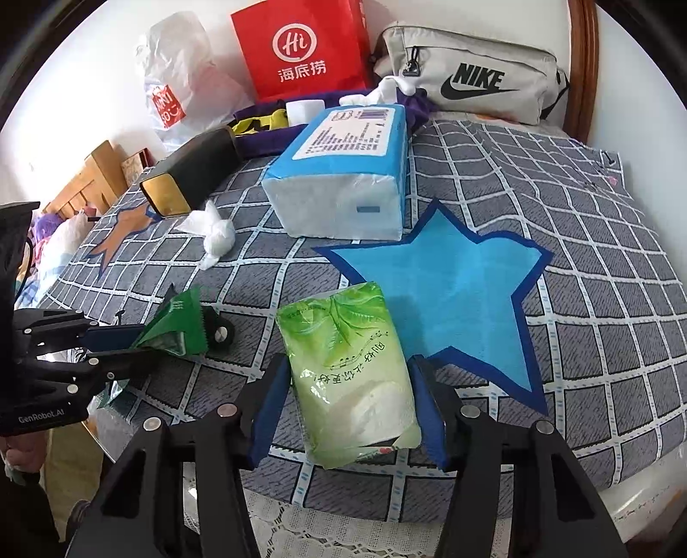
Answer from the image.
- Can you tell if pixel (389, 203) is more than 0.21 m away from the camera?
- No.
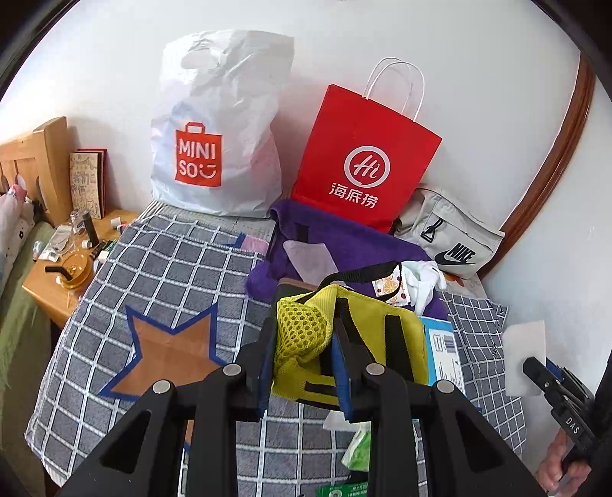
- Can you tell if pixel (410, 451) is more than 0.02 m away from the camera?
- Yes.
